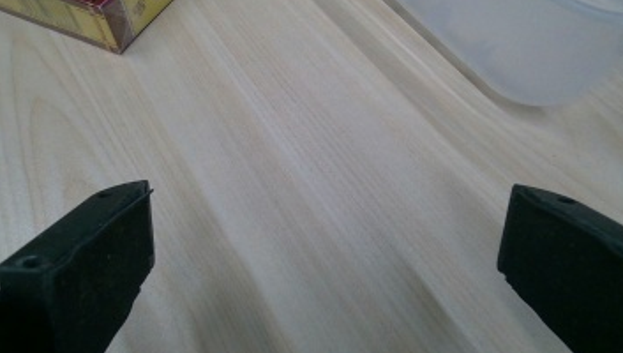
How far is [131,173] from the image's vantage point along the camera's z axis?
13.4 cm

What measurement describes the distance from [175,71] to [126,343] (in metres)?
0.105

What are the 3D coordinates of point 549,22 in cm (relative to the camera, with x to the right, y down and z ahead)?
(7.4, -4.8, 12.2)

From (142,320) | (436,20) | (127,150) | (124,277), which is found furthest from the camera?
(436,20)

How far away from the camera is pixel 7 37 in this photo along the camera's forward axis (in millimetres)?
161

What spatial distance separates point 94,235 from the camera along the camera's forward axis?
0.206ft

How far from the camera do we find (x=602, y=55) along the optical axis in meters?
0.124

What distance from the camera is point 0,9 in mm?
168

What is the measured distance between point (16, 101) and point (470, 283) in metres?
0.181

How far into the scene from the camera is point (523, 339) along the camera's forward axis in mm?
118

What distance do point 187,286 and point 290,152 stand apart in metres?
0.059

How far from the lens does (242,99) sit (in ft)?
0.503

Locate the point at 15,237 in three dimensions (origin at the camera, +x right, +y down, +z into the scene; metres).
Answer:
(-0.097, 0.020, 0.119)

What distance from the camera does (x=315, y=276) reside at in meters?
0.122

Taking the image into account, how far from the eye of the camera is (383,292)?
0.121 m

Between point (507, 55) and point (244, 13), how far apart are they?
114 millimetres

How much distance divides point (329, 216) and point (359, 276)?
0.072 feet

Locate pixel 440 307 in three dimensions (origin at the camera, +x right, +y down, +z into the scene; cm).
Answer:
(3.9, 4.0, 12.0)

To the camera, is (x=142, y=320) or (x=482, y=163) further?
(x=482, y=163)

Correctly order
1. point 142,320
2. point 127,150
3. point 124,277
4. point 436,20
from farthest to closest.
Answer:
point 436,20 > point 127,150 > point 142,320 > point 124,277

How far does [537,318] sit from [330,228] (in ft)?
0.221
